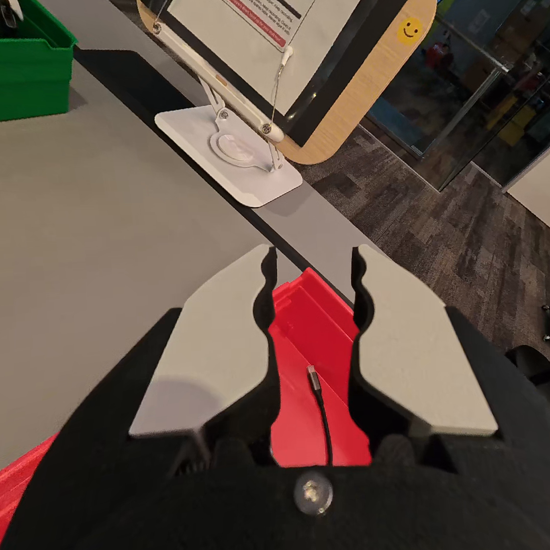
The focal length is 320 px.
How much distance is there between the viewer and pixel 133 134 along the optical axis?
19.80 inches

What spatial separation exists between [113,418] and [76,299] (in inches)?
12.50

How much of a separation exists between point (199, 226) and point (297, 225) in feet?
0.518

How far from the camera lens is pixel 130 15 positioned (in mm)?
2172

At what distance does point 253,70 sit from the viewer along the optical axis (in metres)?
0.391

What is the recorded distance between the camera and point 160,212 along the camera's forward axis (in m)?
0.441

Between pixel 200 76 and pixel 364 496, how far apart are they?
46.4 cm

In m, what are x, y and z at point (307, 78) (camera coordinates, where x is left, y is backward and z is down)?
(-0.041, -0.368, -0.230)

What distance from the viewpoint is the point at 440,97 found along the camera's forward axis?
412.4cm

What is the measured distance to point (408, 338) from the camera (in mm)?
80

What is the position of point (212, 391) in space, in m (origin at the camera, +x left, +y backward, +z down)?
(0.013, -0.074, 0.025)

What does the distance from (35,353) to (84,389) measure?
52 mm

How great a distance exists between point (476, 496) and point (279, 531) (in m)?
0.030

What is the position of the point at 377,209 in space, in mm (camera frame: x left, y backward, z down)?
(-676, -2006, -428)

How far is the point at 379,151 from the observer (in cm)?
252.8

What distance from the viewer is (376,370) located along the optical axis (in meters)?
0.073

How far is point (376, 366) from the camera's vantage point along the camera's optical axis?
7.4 centimetres

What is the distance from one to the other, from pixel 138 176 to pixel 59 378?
10.69 inches
